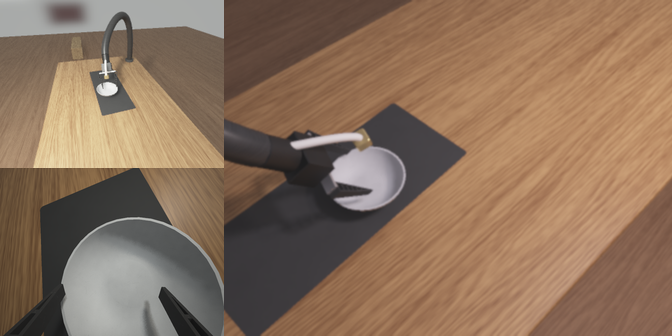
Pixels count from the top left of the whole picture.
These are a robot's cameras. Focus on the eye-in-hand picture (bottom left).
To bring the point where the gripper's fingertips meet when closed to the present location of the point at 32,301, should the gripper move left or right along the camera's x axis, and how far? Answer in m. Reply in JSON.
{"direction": "left", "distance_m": 0.131}

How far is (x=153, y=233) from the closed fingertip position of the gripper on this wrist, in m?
0.08

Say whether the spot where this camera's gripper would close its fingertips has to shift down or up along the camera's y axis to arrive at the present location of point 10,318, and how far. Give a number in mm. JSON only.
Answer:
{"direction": "down", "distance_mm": 71}

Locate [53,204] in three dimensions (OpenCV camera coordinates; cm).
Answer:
(-13.2, -10.7, 19.4)

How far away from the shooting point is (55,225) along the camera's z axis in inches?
6.96

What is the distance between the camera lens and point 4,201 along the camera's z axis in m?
0.23

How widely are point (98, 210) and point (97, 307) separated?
0.16 m

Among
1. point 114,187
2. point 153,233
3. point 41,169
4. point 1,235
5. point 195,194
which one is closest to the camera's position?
point 153,233

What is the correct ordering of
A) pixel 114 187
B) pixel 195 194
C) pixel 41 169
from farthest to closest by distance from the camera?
pixel 41 169, pixel 114 187, pixel 195 194

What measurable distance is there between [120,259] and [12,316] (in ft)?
0.67

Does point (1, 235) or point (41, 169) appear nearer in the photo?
point (1, 235)

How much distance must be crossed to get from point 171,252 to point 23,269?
0.816ft

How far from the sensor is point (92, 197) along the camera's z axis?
0.18 m

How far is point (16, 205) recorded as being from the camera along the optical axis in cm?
21.9

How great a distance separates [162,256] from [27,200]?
32.1 cm

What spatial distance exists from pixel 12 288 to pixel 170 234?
0.27 metres

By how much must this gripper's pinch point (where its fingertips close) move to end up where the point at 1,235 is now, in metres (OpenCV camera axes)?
(-0.253, -0.078, 0.112)

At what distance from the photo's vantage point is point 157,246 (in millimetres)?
113

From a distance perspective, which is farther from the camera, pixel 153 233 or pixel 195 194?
pixel 195 194

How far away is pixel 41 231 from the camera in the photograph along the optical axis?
18.0cm

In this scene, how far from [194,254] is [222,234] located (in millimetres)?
77

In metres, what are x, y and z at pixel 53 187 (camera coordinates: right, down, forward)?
(-0.140, -0.154, 0.209)

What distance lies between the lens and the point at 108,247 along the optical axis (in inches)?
5.05

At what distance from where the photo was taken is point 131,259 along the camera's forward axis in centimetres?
12.7

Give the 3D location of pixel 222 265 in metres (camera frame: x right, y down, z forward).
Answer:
(0.138, 0.017, 0.109)

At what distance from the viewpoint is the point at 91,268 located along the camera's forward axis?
4.94 inches
